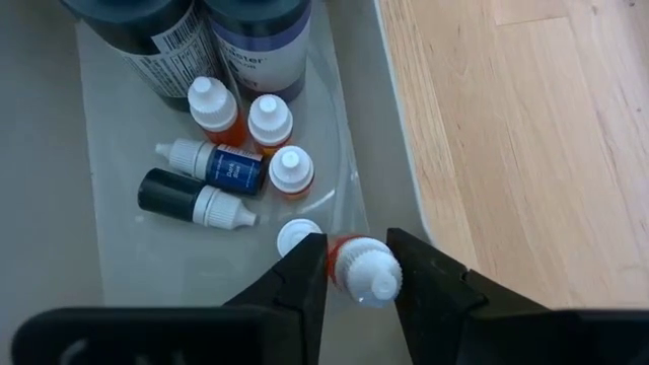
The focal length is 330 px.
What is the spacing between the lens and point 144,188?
137 millimetres

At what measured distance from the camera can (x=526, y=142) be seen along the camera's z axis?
0.596 ft

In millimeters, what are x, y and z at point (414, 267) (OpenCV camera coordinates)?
(22, 21, 82)

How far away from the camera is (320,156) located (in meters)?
0.17

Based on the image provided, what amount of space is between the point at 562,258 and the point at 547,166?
0.05m

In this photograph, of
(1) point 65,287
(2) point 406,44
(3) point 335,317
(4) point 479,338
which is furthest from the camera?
(2) point 406,44

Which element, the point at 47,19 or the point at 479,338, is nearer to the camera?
the point at 479,338

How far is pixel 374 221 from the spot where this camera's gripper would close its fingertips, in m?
0.05

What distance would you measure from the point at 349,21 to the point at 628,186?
0.18 m

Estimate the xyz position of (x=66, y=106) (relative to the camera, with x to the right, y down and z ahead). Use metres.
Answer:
(-0.114, -0.034, 0.143)

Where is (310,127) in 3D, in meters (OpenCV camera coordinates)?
(-0.008, -0.028, 0.166)

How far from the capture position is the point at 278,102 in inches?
4.82

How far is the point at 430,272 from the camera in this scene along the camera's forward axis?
2.91 inches

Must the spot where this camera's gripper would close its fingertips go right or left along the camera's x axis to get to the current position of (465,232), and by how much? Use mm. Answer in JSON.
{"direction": "right", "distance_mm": 62}

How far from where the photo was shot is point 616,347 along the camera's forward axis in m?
0.04

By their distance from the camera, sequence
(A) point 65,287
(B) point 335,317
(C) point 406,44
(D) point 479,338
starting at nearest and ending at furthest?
(D) point 479,338, (A) point 65,287, (B) point 335,317, (C) point 406,44

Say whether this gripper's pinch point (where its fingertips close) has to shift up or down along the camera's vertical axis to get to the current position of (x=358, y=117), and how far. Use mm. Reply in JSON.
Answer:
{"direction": "up", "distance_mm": 49}

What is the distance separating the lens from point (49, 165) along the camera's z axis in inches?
5.04

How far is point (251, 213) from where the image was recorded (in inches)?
5.81

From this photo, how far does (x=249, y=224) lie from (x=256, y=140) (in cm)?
3.9

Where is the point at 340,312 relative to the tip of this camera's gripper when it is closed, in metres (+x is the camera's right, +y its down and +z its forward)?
(-0.004, 0.043, 0.046)

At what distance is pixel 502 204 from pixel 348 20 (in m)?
0.12

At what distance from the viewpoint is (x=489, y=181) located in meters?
0.18

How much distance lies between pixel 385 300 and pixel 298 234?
2.00 inches

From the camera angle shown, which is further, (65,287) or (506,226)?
(506,226)

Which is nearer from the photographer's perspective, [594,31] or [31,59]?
[31,59]

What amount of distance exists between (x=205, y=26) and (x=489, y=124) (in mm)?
150
